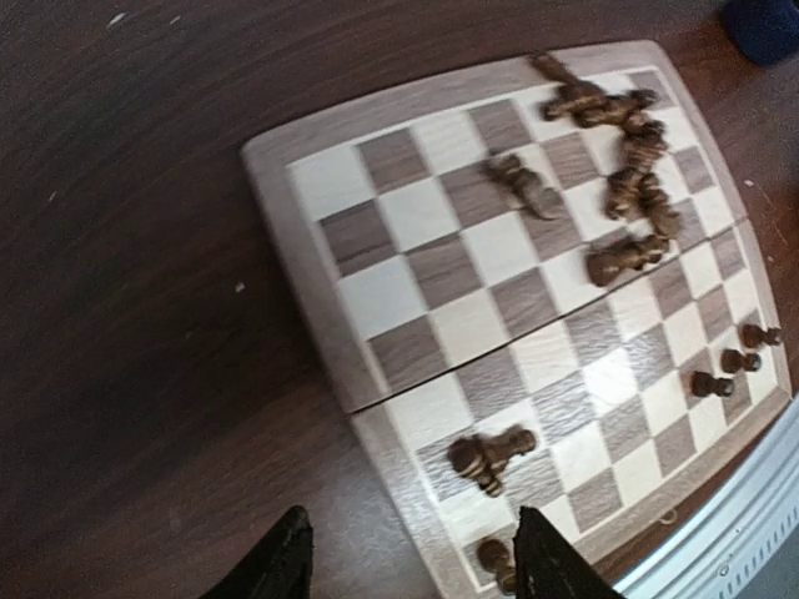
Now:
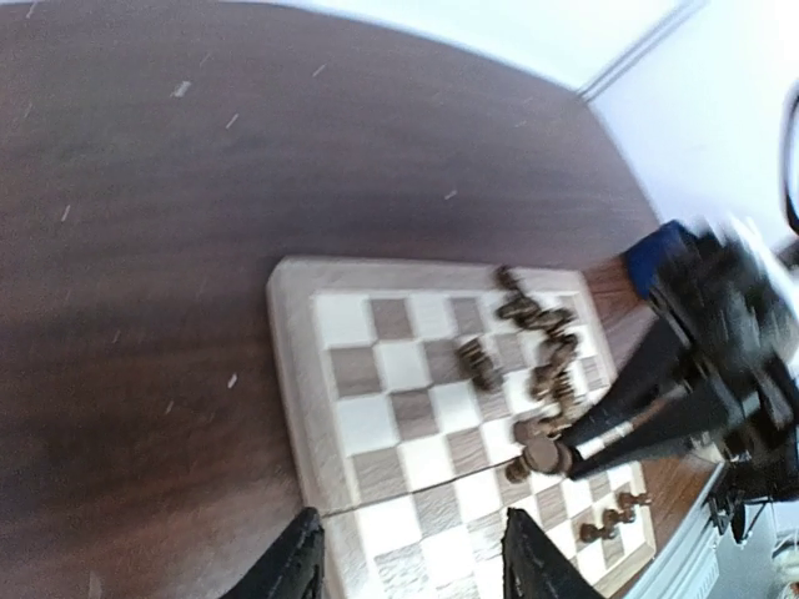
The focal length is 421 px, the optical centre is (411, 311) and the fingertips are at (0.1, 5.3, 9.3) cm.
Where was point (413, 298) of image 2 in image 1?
[418, 126]
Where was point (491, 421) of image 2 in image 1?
[553, 257]
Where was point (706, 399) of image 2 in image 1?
out of view
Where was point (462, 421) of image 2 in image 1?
[511, 265]
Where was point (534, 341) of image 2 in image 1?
[602, 140]
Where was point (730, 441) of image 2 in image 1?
out of view
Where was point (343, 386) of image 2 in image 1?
[345, 259]
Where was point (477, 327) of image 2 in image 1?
[514, 139]
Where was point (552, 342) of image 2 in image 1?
[627, 137]
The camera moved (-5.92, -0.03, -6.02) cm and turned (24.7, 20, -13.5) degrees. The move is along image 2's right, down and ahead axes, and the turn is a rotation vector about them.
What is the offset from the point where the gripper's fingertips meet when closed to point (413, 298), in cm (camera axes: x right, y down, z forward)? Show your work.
In image 1: (418, 126)
Lens distortion: small
Without the rotation = (418, 126) rotated by (-24.7, -20, 13.5) degrees = (292, 304)
Shift in x = 292 - 413 = -121 px
Pixels from centre = 292 - 411 = -119 px
Depth = (focal length · move right - pixels from centre · move ahead) / shift = (421 · (-5.92) - (-119) · (-6.02)) / (-121) = (-2492.32 - 716.38) / (-121) = -3208.7 / (-121) = 26.5 cm
Right of the camera = (x - centre x) · depth / focal length = (413 - 411) · 26.5 / 421 = 0.1 cm
Down from the camera = (y - centre y) · depth / focal length = (298 - 311) · 26.5 / 421 = -0.8 cm
Offset = (right, down, depth) - fingertips = (0.1, -0.8, 26.5) - (0.1, 5.3, 9.3) = (0.0, -6.1, 17.2) cm
Between the fingers? no
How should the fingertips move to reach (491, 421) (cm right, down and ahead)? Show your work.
In image 1: (553, 257)
Lens distortion: small
Without the rotation = (553, 257) rotated by (-24.7, -20, 13.5) degrees = (390, 459)
Shift in x = 390 - 491 = -101 px
Pixels from centre = 390 - 411 = -21 px
Depth = (focal length · move right - pixels from centre · move ahead) / shift = (421 · (-5.92) - (-21) · (-6.02)) / (-101) = (-2492.32 - 126.42) / (-101) = -2618.74 / (-101) = 25.9 cm
Right of the camera ≈ 5.1 cm
Down from the camera ≈ 7.0 cm
Offset = (right, down, depth) - fingertips = (5.1, 7.0, 25.9) - (0.1, 5.3, 9.3) = (5.0, 1.7, 16.6) cm
Between the fingers? no
